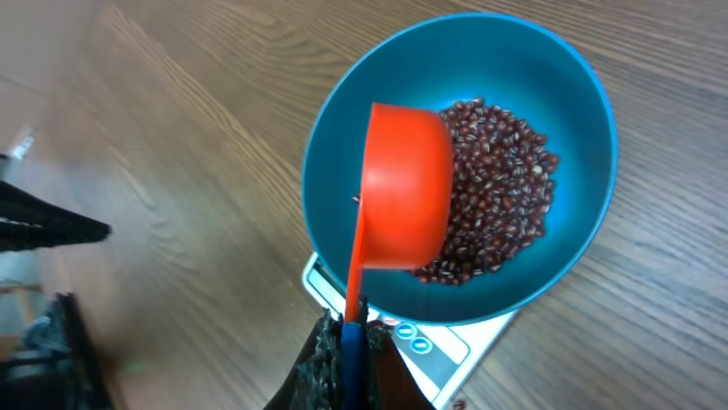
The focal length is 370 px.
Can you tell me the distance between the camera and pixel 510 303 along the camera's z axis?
0.166 m

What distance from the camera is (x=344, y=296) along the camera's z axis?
0.300 meters

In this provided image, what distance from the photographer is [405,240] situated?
0.135 m

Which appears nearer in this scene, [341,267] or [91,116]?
[341,267]

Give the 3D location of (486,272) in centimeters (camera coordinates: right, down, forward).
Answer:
(7.7, 4.3, 22.6)

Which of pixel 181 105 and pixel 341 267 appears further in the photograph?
pixel 181 105

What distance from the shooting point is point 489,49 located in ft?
0.701

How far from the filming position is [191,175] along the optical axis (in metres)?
0.461

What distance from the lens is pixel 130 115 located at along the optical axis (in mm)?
569

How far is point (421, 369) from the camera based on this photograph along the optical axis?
0.260 meters

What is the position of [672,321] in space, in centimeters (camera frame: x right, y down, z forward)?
(18.1, 6.9, 21.2)

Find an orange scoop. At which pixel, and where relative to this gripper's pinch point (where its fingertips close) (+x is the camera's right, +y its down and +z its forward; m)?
[405, 187], offset (0.016, -0.040, 0.036)

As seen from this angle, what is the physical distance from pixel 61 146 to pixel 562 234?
817 millimetres

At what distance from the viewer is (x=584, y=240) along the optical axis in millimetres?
153

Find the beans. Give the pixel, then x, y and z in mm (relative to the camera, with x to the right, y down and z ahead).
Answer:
[499, 195], at (85, -5, 226)

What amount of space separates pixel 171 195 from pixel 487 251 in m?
0.409

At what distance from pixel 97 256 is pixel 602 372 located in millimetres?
616

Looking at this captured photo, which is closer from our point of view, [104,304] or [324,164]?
[324,164]

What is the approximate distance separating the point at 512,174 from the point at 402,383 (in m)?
0.193

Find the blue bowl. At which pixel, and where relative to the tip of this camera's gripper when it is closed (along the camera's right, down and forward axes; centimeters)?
(364, 79), offset (0.2, -11.5, 14.4)
